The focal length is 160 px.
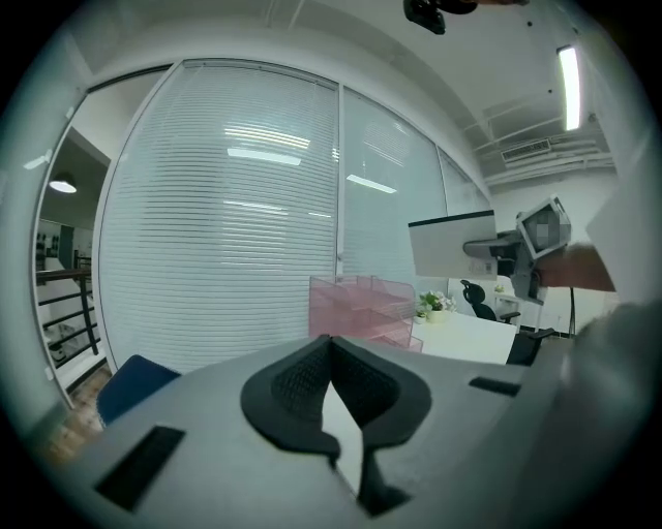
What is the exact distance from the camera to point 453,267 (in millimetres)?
294

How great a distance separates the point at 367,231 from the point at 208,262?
74.3 centimetres

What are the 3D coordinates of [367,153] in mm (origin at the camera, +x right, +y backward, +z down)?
(226, -830, -671)

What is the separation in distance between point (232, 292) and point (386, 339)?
56.9cm

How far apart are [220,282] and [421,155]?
170.2 cm

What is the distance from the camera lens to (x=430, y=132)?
49.45 inches

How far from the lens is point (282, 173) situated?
2.068ft

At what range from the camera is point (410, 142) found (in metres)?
1.050

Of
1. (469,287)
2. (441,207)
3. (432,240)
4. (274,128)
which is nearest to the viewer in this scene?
(432,240)

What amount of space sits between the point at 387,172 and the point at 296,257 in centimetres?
79.9

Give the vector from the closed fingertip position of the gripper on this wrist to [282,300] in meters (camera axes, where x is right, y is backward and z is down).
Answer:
(-0.207, -0.514, 0.104)

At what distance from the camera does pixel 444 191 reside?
4.047ft

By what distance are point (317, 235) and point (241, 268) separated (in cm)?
34.8

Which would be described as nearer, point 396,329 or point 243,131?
point 396,329

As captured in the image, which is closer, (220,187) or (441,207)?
(220,187)

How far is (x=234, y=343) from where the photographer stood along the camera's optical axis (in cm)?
53.3

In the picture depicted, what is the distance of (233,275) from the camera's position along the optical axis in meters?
0.546

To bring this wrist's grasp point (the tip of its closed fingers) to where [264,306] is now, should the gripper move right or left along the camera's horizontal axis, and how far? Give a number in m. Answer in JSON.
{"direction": "left", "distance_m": 0.278}

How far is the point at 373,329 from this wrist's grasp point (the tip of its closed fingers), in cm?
32.9

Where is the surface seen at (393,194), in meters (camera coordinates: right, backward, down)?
(0.398, -0.906, -0.431)

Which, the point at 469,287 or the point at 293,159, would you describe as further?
the point at 469,287

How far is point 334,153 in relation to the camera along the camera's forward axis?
74.1 cm

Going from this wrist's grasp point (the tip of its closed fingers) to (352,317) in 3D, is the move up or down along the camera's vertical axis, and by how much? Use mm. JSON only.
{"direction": "down", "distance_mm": 77}

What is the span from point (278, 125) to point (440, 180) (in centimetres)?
144.9

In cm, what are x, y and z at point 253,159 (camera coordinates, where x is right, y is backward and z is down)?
(-33.9, -57.5, -45.6)

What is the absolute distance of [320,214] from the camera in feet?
2.303

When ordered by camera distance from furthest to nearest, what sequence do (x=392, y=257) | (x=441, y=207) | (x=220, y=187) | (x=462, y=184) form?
(x=462, y=184) → (x=441, y=207) → (x=392, y=257) → (x=220, y=187)
